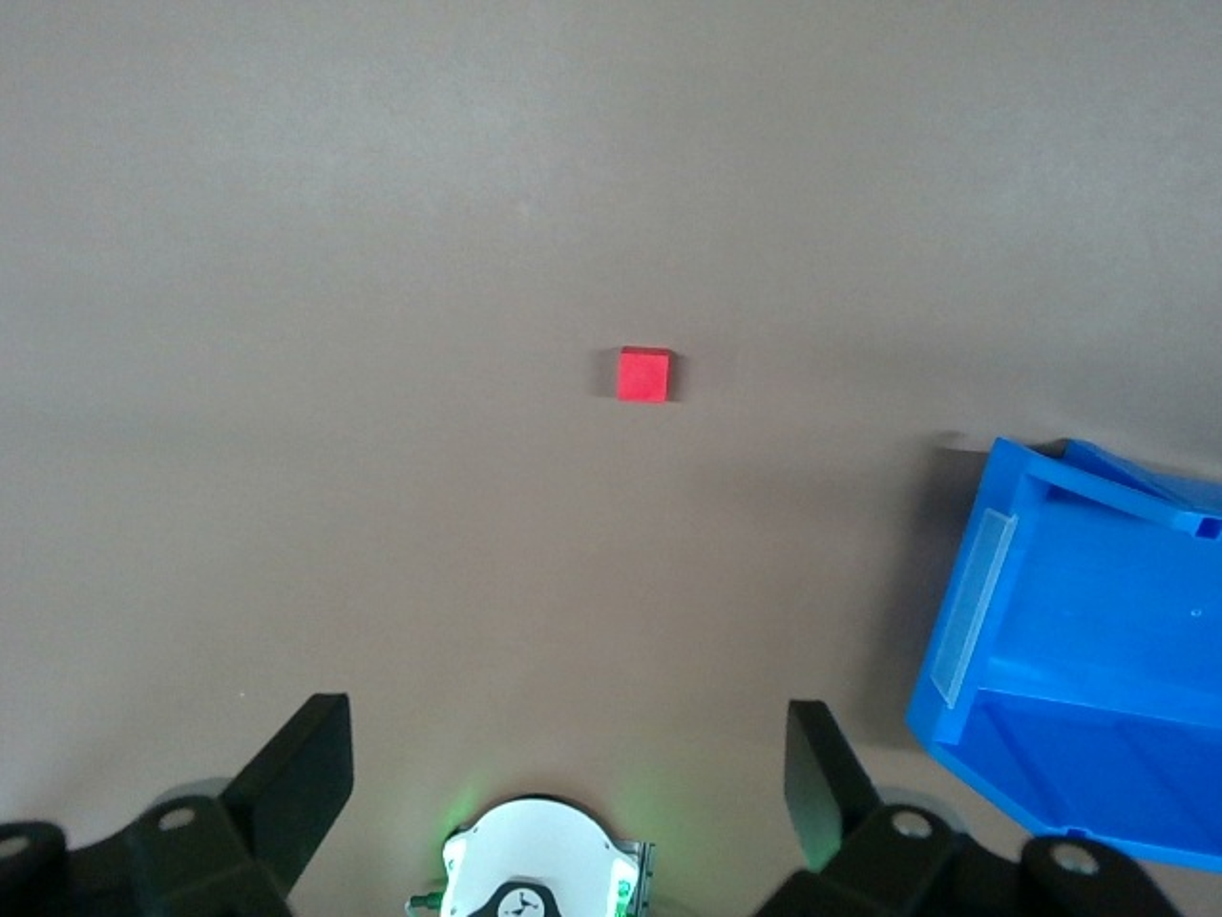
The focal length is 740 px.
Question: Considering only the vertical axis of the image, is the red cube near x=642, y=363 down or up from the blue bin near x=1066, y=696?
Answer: up

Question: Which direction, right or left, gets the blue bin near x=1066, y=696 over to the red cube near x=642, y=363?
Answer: left

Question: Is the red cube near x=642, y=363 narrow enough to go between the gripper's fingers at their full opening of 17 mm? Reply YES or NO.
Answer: NO

